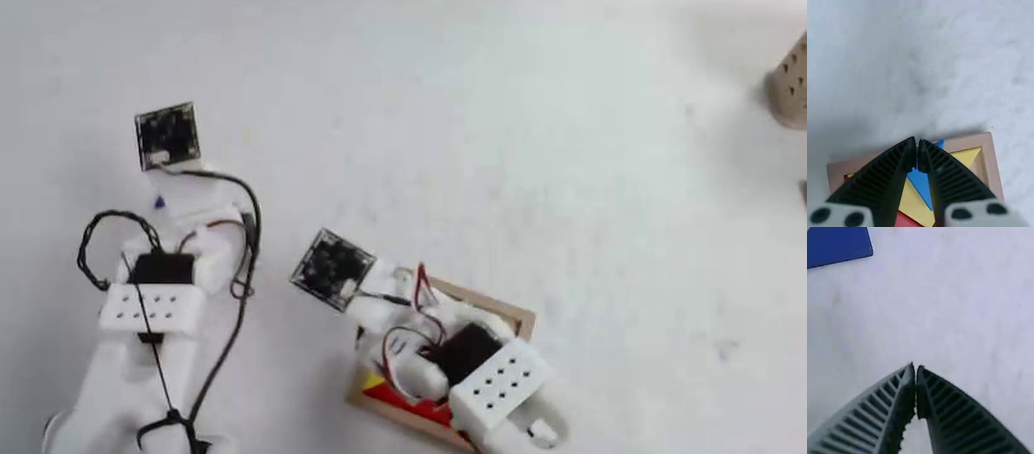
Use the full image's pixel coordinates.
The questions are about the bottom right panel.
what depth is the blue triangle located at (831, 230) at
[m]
Somewhere near 0.170 meters.
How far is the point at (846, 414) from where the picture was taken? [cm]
Somewhere near 9.9 centimeters.
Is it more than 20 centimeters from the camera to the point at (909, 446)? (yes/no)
no
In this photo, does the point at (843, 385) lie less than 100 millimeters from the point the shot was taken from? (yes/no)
no
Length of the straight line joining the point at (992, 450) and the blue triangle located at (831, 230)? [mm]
Around 137 millimeters.
